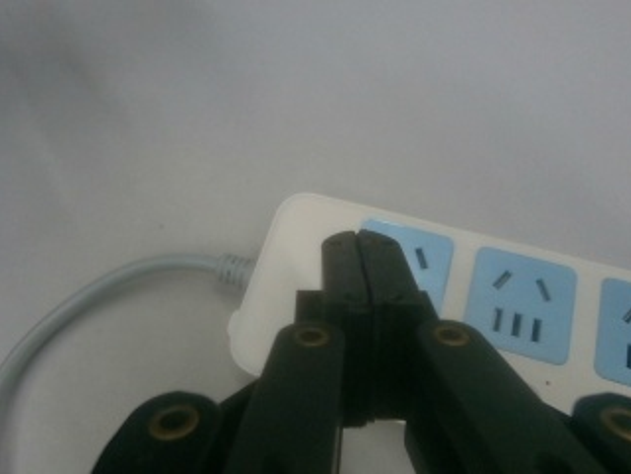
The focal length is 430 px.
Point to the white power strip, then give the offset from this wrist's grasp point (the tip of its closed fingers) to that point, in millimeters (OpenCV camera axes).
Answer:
[531, 305], offset (63, 14, 31)

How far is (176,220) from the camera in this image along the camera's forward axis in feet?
0.651

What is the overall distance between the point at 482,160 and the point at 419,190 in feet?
0.109

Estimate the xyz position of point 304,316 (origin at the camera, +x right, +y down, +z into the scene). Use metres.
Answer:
(-0.002, 0.016, 0.088)

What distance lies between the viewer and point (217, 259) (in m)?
0.172

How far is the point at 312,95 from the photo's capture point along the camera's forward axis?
21.7 centimetres

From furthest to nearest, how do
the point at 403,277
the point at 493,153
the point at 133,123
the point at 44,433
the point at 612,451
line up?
the point at 133,123
the point at 493,153
the point at 44,433
the point at 403,277
the point at 612,451

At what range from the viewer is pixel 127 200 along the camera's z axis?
0.204m

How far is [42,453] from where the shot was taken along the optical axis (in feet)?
0.546

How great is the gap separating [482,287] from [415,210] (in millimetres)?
53

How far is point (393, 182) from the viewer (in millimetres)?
196

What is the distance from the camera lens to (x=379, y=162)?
0.200 metres

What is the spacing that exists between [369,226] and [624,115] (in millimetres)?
142

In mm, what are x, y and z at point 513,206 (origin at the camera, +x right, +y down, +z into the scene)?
(87, -13, 187)

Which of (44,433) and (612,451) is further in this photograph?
(44,433)

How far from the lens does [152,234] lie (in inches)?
7.74

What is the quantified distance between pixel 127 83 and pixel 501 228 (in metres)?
0.204

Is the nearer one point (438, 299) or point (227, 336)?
point (438, 299)
